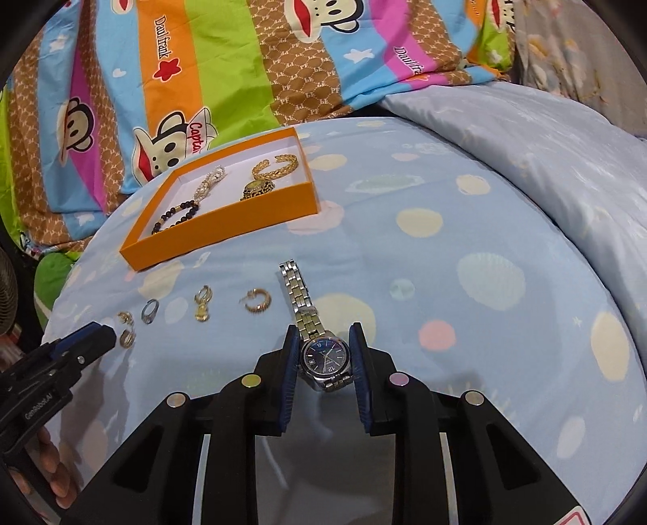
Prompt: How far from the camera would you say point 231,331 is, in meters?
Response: 0.146

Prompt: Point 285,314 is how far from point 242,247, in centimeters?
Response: 8.1

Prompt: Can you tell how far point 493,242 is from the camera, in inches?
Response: 6.0

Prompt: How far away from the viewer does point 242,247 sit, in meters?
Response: 0.198

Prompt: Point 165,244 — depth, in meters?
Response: 0.199

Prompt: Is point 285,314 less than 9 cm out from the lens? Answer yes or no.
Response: no

